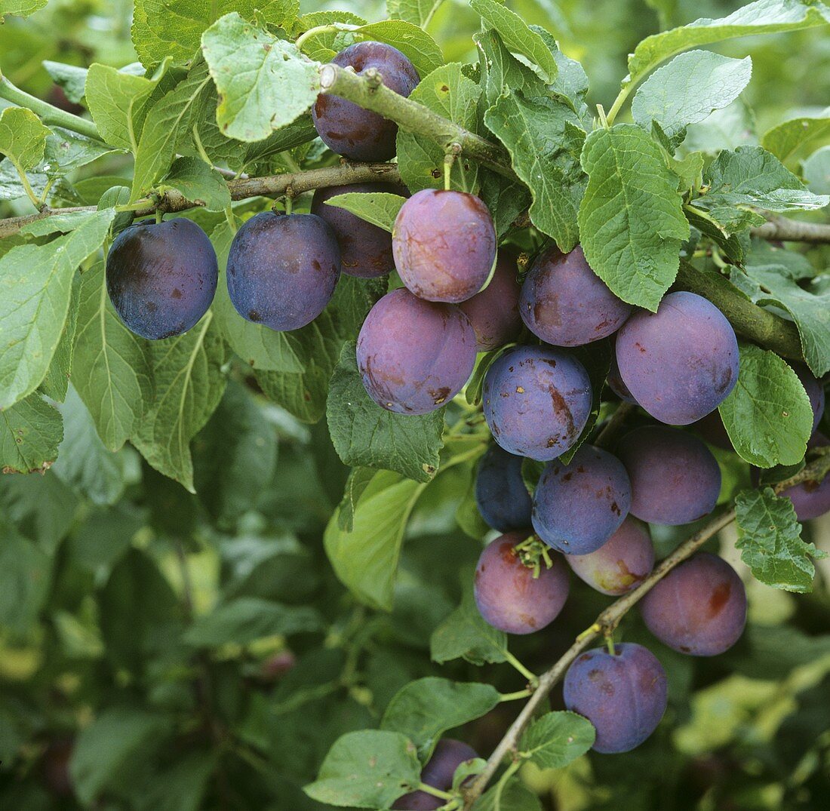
How wide is the dark blue plum at (678, 357) where the fingers would close on it? Measure in mm. Tell me briefly.
Answer:
Looks like 41 mm.
What is the maximum extent of the leaf with serrated edge at (631, 215)? Measure in mm. Tell me briefly.
Answer:
My estimate is 62 mm.
I want to know how far the dark blue plum at (678, 357) is from the camera. Measure in mm. Tell me briefly.
Answer:
Its depth is about 421 mm.
